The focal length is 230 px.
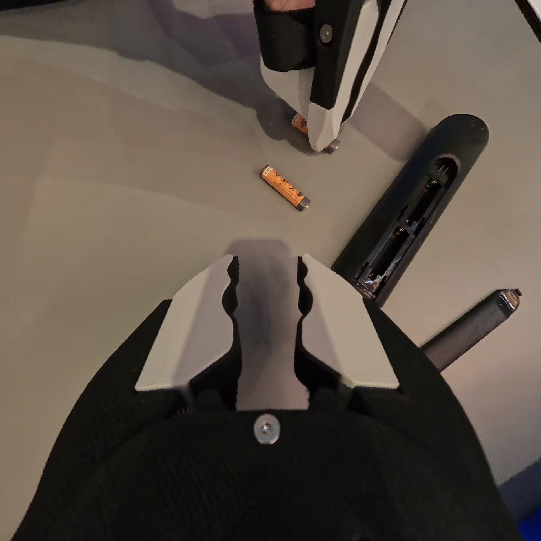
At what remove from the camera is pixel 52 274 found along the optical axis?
0.151 meters

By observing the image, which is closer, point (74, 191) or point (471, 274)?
point (74, 191)

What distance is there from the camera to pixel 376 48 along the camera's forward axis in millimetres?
132

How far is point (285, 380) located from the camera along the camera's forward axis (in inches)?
6.11

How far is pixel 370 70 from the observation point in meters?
0.145

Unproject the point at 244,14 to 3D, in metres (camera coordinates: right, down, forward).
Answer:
(-0.023, -0.229, 0.203)

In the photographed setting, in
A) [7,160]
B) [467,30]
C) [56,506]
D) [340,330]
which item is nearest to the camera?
[56,506]

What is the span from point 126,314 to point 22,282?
0.069m

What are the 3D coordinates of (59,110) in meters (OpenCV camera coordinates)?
(-0.159, -0.121, 0.171)

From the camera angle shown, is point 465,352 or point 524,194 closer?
point 465,352

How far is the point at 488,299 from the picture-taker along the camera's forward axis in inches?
7.04

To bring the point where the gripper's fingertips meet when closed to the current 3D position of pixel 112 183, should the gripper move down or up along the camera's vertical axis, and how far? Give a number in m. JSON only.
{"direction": "up", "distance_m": 0.057}

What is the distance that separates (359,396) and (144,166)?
0.196 m

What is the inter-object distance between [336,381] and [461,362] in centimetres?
16.7

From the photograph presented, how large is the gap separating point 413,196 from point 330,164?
6.8 cm

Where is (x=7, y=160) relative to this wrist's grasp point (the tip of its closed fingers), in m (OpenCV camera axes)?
(-0.185, -0.072, 0.016)

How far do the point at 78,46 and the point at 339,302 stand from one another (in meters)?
0.280

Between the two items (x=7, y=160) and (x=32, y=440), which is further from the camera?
(x=7, y=160)

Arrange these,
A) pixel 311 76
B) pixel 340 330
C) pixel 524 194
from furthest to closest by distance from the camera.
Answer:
pixel 524 194
pixel 311 76
pixel 340 330

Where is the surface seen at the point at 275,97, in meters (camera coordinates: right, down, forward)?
(0.004, -0.147, 0.193)

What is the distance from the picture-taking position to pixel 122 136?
17.3cm

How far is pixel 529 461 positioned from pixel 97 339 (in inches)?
12.24

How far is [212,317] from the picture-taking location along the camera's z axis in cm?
8.5

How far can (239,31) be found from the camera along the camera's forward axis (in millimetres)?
200

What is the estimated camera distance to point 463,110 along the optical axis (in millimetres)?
211

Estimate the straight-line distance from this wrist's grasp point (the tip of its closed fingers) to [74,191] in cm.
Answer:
14.9

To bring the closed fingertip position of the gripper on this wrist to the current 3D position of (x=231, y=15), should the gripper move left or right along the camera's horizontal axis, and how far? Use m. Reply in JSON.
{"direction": "left", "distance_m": 0.033}
